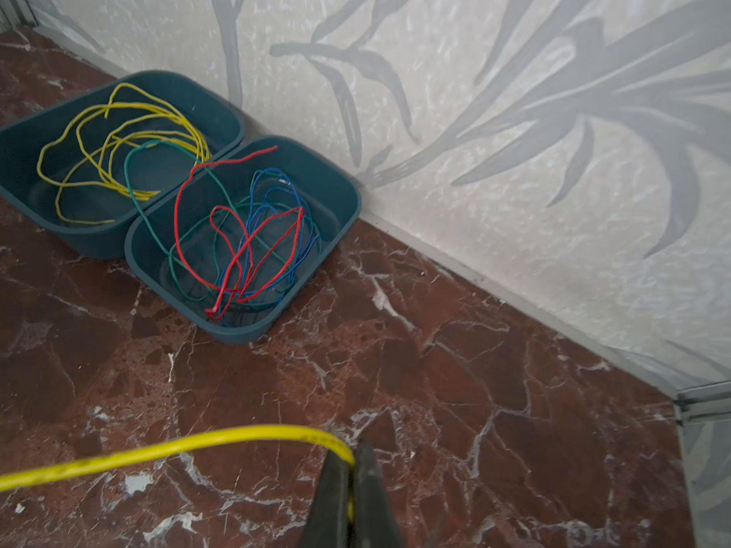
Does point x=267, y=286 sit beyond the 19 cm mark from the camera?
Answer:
Yes
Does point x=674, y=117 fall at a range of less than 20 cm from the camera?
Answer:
No
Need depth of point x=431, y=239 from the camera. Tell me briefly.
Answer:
Roughly 49.3 cm from the viewpoint.
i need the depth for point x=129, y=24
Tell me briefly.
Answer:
Roughly 42.7 cm.
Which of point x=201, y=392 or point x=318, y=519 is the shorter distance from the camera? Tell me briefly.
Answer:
Looks like point x=318, y=519.
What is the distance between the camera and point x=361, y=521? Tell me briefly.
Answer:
6.3 cm.
